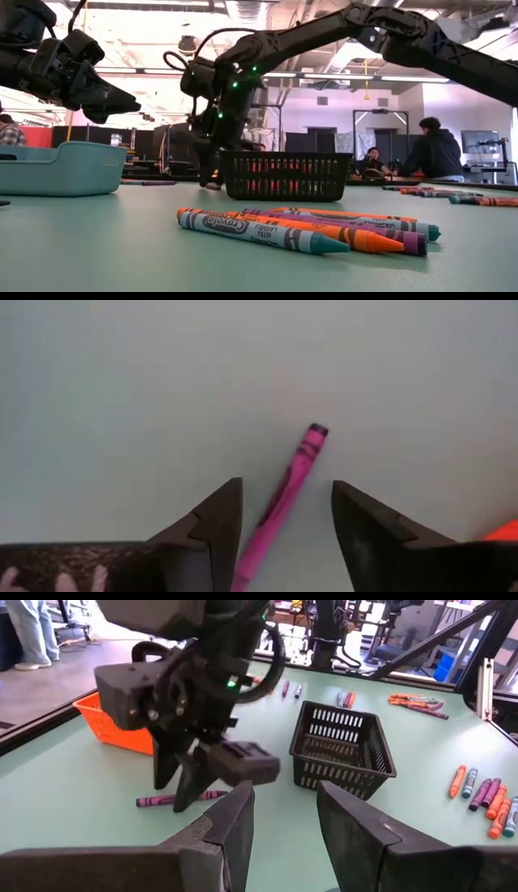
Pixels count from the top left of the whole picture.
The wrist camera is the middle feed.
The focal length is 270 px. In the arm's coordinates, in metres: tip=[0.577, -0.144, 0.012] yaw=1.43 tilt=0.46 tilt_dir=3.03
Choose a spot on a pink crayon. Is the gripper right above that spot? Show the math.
Pink crayon: at (289, 486)
Going straight down, the gripper lands at: (288, 493)
Error right in the image ≈ 0.000 m
Error up in the image ≈ 0.003 m
Image right, in the arm's axes = (cos(yaw), sin(yaw)) = (cos(1.43), sin(1.43)) = (0.140, 0.990)
Image up, in the arm's axes = (-sin(yaw), cos(yaw)) = (-0.990, 0.140)
Move = error right × image right + error up × image up = 0.000 × (0.140, 0.990) + 0.003 × (-0.990, 0.140) = (-0.003, 0.000) m
Target = tip + move = (0.577, -0.144) + (-0.003, 0.000) = (0.574, -0.144) m
Distance to move = √((-0.003)² + 0.000²) = 0.003 m
Lined up (within 0.02 m)? 0.003 < 0.02, so yes
